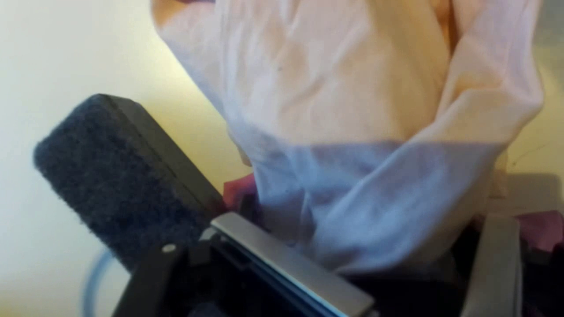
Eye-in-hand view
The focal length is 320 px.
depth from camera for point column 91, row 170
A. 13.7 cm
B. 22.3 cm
A. 13.7 cm
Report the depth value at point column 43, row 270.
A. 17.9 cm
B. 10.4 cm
A. 17.9 cm
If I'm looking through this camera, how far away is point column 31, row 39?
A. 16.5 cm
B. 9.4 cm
A. 16.5 cm
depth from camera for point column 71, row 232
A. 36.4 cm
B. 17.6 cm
B. 17.6 cm
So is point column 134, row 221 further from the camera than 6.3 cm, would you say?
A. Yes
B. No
A. Yes
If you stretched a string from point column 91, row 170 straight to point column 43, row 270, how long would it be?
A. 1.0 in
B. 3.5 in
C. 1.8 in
B. 3.5 in
